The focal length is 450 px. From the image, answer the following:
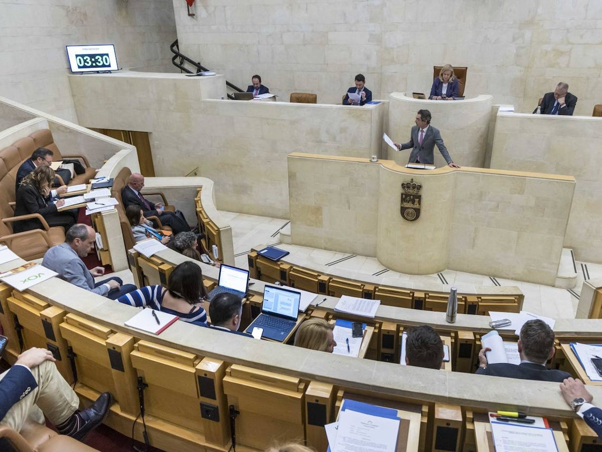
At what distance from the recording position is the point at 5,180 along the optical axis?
6.39m

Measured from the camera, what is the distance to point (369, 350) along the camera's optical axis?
3458 millimetres

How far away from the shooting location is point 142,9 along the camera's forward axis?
40.3 feet

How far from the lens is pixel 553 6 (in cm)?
834

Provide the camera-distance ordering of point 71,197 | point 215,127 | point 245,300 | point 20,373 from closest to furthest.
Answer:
point 20,373 < point 245,300 < point 71,197 < point 215,127

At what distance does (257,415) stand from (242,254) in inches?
210

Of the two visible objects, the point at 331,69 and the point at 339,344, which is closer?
the point at 339,344

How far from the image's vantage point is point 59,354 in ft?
9.97

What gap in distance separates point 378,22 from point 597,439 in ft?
30.1

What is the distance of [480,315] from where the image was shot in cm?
374

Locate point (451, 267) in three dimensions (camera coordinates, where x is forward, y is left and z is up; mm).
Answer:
(7146, -2370, -657)

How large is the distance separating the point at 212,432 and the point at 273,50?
9.64 metres

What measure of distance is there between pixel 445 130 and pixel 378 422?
6250 millimetres

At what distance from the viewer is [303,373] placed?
2.37 meters

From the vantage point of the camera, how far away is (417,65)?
957cm

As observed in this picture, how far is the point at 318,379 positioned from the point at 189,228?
18.0 ft

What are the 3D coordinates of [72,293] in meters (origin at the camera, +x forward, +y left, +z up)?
(3.16, 1.60, -0.47)

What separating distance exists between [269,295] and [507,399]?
1912 mm

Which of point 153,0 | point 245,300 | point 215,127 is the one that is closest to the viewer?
point 245,300

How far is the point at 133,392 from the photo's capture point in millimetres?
2742

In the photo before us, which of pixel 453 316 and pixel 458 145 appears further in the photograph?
pixel 458 145

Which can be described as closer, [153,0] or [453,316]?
[453,316]

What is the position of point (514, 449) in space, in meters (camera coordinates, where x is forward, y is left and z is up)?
(2.03, -0.95, -1.00)
